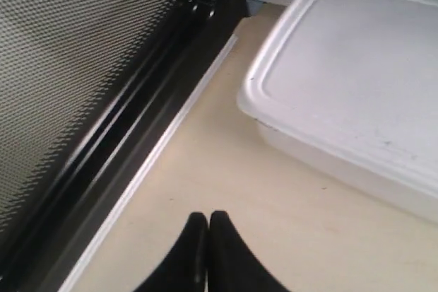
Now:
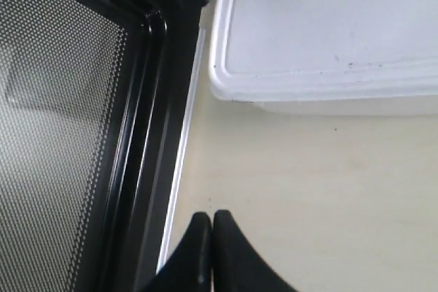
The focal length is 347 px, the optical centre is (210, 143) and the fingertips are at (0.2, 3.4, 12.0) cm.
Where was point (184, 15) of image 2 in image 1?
[229, 14]
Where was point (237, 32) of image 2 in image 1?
[286, 59]
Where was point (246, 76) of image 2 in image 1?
[281, 104]
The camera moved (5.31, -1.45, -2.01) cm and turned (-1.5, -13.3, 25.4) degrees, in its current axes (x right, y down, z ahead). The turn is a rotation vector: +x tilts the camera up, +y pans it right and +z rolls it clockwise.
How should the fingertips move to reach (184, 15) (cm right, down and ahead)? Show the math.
In image 1: (229, 14)
Lens distortion: small
Without the rotation = (229, 14) rotated by (1.5, 13.3, -25.4) degrees = (248, -12)
Shift in x = 248 − 184 = 64 px
Pixels from centre = 248 − 210 = 38 px
Depth = (focal length × move right − pixels from centre × move ahead) / shift = (347 × 5.31 − 38 × (-2.01)) / 64 = (1842.57 − (-76.38)) / 64 = 1918.95 / 64 = 30.0 cm
Right of the camera = (x − centre x) × depth / focal length = (184 − 210) × 30.0 / 347 = -2.2 cm
Down from the camera = (y − centre y) × depth / focal length = (15 − 143) × 30.0 / 347 = -11.1 cm
Offset = (right, down, depth) − fingertips = (-2.2, -11.1, 30.0) − (0.2, 3.4, 12.0) = (-2.4, -14.5, 18.0) cm
Would closing now pinch that exact spot? no
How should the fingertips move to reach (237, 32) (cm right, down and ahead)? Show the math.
In image 1: (286, 59)
Lens distortion: small
Without the rotation = (286, 59) rotated by (1.5, 13.3, -25.4) degrees = (324, -1)
Shift in x = 324 − 237 = 87 px
Pixels from centre = 324 − 210 = 114 px
Depth = (focal length × move right − pixels from centre × move ahead) / shift = (347 × 5.31 − 114 × (-2.01)) / 87 = (1842.57 − (-229.14)) / 87 = 2071.71 / 87 = 23.8 cm
Right of the camera = (x − centre x) × depth / focal length = (237 − 210) × 23.8 / 347 = 1.9 cm
Down from the camera = (y − centre y) × depth / focal length = (32 − 143) × 23.8 / 347 = -7.6 cm
Offset = (right, down, depth) − fingertips = (1.9, -7.6, 23.8) − (0.2, 3.4, 12.0) = (1.7, -11.0, 11.8) cm
Would closing now pinch that exact spot? no
